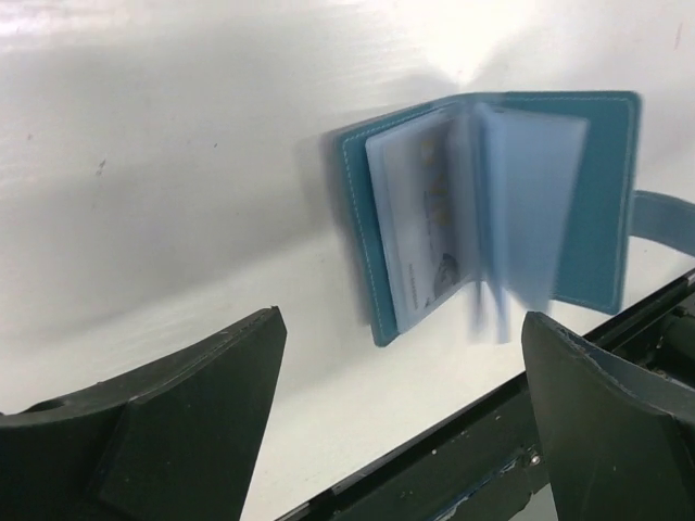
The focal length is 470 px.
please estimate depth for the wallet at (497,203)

215mm.

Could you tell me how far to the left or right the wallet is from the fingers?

40mm right.

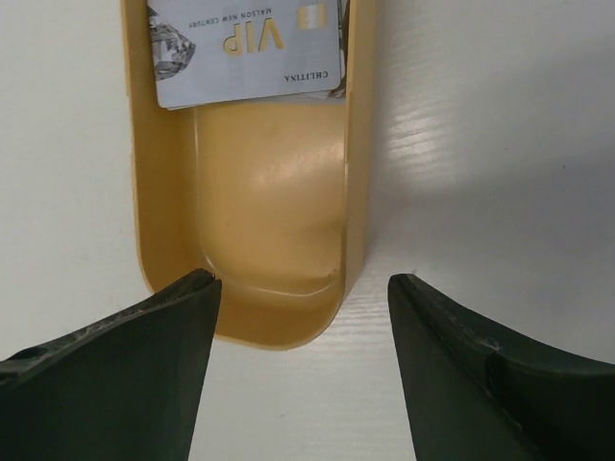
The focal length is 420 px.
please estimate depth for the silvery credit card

172mm.

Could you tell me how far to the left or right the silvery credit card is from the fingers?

24mm left.

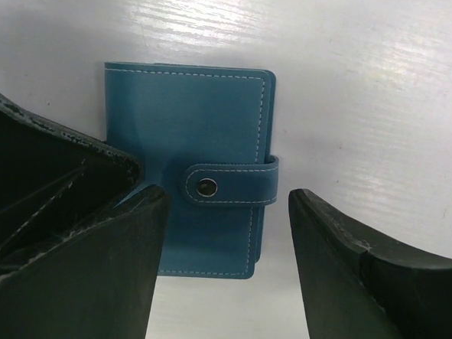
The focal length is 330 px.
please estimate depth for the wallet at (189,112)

148mm.

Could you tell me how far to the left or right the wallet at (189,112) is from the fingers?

17mm left.

